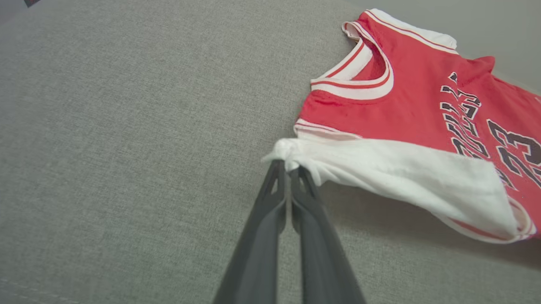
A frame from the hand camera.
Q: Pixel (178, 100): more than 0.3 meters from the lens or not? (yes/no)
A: No
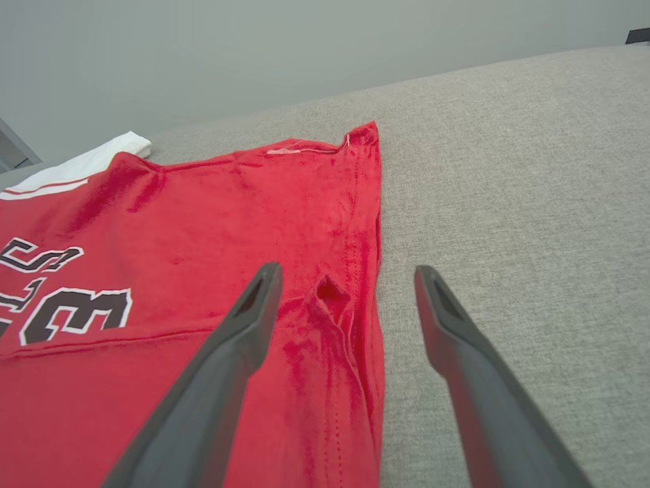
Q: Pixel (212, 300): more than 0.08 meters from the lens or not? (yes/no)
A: Yes
